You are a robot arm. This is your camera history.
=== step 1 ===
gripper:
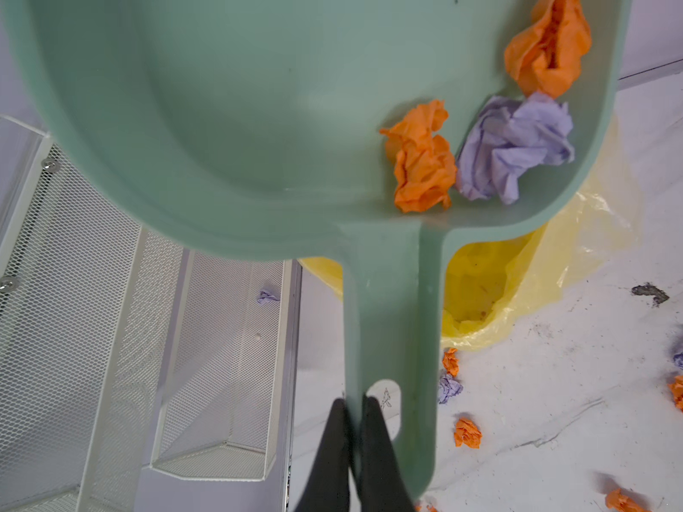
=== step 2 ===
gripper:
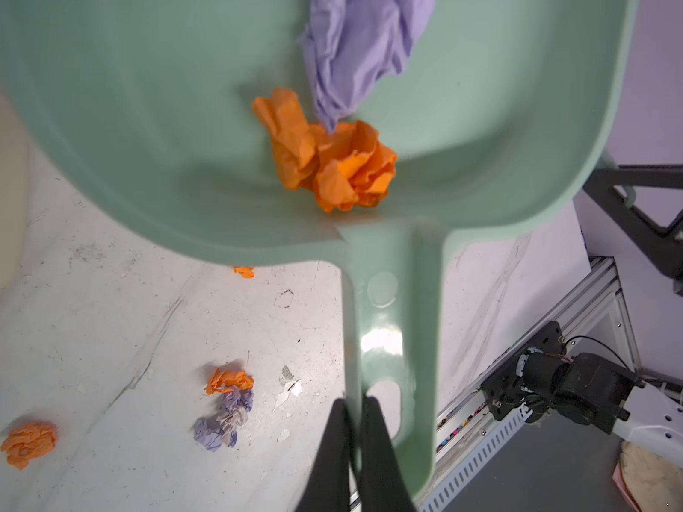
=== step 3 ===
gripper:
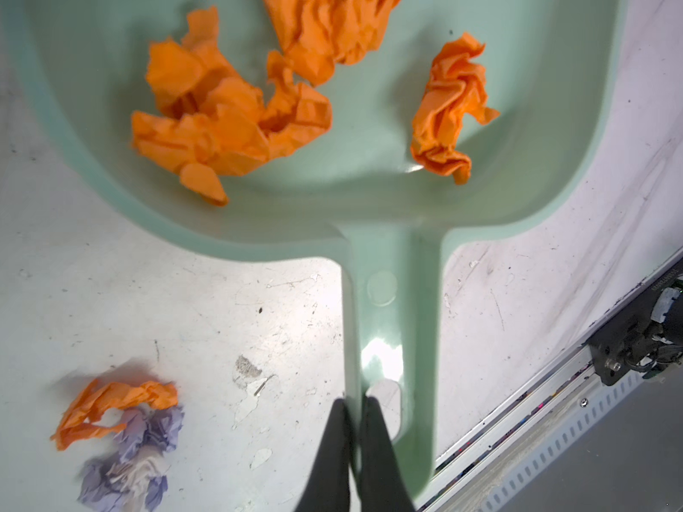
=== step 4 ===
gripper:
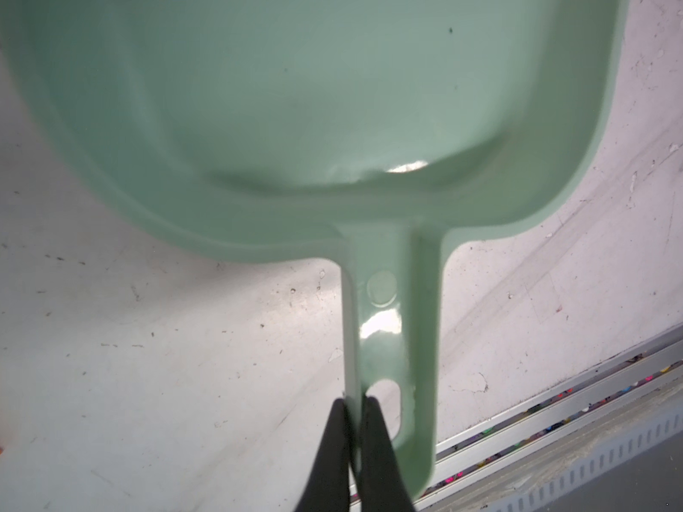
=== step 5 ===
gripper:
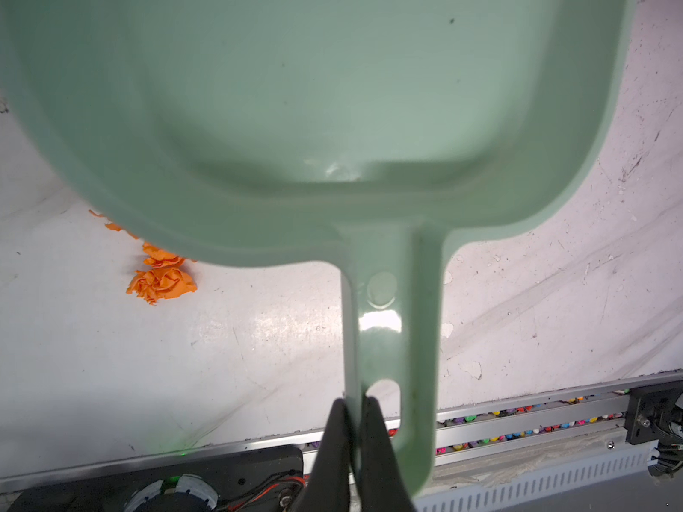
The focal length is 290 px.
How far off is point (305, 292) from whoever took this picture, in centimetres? 23.3 centimeters.
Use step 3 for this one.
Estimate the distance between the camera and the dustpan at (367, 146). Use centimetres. 9.8 centimeters.
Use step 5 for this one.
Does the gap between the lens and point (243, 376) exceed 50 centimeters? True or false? False.
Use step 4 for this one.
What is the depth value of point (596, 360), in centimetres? 21.6 centimeters.
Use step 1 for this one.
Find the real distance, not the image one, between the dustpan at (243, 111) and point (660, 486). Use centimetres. 49.2 centimeters.
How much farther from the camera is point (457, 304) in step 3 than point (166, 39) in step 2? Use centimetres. 14.5 centimeters.
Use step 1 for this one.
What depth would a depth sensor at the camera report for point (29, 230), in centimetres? 29.0 centimeters.
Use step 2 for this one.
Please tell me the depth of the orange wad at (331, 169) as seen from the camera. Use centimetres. 8.7 centimeters.
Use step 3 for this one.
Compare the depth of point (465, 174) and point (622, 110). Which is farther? Point (622, 110).
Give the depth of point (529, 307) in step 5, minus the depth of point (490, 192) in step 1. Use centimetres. 17.8 centimeters.
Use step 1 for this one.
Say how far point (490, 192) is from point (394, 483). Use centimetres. 9.3 centimeters.
